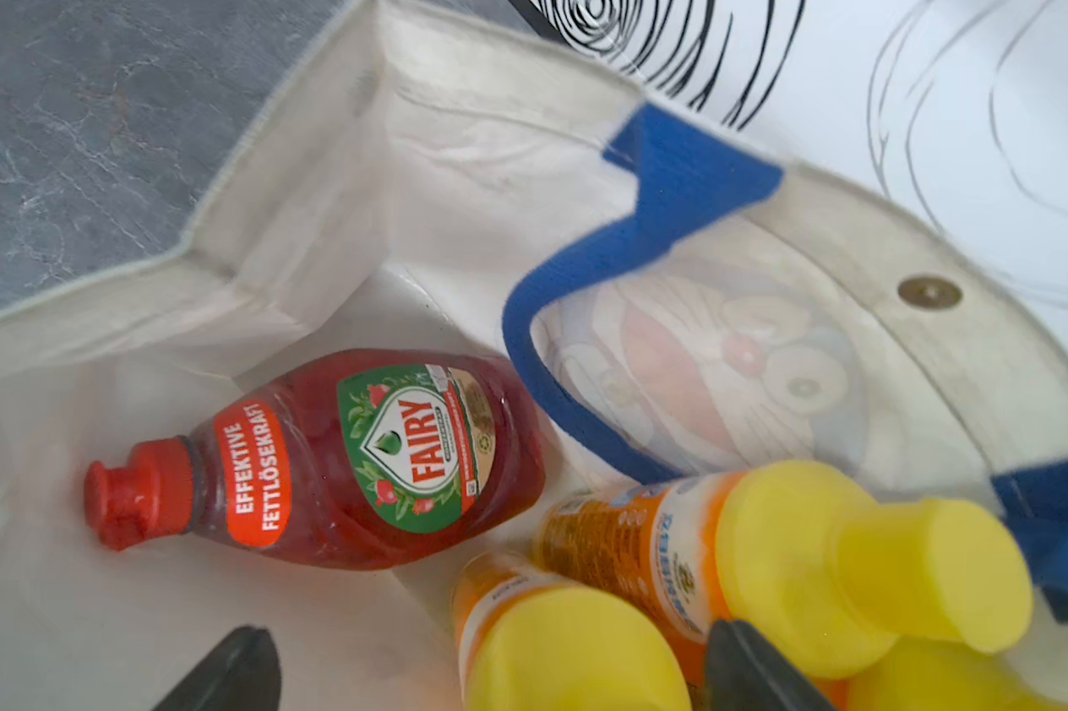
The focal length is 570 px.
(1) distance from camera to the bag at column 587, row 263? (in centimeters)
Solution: ~18.7 centimeters
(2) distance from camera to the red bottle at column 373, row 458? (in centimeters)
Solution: ~23.7 centimeters
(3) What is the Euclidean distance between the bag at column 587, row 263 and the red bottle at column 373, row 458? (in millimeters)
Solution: ~119 millimeters
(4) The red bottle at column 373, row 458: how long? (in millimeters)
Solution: ~182 millimeters
